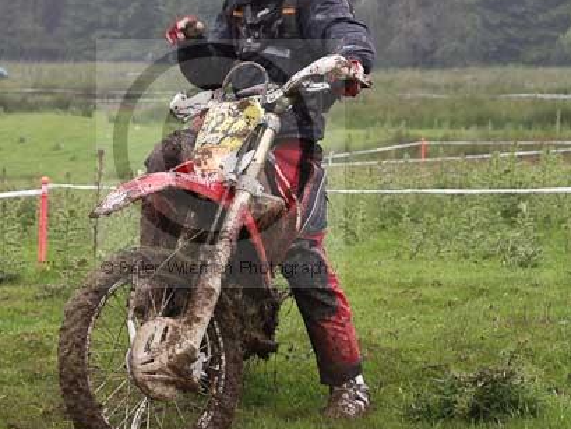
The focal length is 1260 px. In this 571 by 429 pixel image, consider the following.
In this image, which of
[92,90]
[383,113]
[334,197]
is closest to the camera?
[334,197]

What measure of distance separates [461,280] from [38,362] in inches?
185

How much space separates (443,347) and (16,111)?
30354 millimetres

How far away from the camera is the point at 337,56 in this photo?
6358 millimetres

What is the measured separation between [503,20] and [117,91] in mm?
71963

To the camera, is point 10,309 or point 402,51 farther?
point 402,51

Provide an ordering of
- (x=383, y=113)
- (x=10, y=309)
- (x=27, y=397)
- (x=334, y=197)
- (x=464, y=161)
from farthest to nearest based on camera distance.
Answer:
1. (x=383, y=113)
2. (x=464, y=161)
3. (x=334, y=197)
4. (x=10, y=309)
5. (x=27, y=397)

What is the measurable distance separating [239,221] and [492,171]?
11.6 metres

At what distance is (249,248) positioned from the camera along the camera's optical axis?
262 inches

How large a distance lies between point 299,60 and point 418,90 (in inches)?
1559

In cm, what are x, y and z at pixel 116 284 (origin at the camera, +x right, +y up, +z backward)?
(-83, -34, -613)

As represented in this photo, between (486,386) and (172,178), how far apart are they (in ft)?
7.12

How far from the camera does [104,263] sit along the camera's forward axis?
6.21 meters

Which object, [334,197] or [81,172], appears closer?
[334,197]

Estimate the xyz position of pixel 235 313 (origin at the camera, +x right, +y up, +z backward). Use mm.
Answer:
(-263, -517, -6587)

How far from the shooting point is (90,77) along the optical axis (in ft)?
155

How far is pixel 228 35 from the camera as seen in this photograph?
290 inches

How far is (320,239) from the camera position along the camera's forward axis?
281 inches

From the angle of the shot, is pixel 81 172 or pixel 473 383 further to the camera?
pixel 81 172

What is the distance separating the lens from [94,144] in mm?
29917

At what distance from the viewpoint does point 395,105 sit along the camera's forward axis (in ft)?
116

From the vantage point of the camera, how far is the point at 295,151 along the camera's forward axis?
6.95m

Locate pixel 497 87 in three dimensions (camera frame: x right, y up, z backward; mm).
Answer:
(7723, 4636, -46155)
